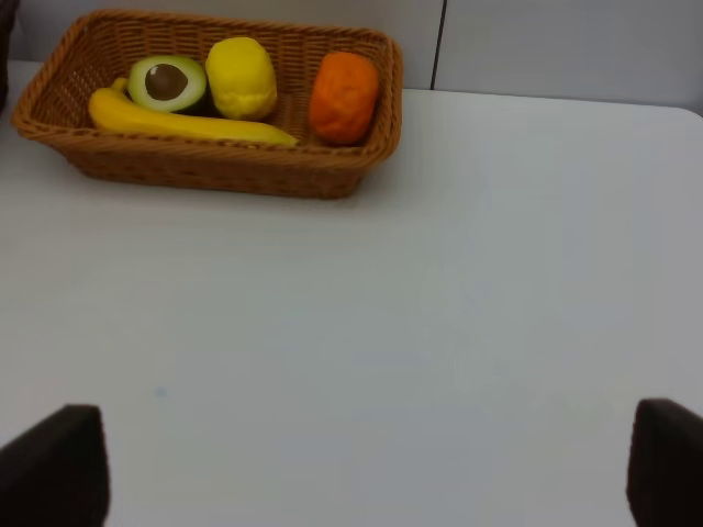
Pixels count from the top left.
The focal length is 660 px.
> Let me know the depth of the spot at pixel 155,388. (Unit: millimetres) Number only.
428
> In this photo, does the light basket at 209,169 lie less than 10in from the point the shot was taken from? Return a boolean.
False
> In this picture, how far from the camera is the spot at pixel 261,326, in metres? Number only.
0.465
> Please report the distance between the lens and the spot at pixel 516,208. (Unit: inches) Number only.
22.2
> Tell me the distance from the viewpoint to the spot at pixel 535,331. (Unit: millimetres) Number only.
474
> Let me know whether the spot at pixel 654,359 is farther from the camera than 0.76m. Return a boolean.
False
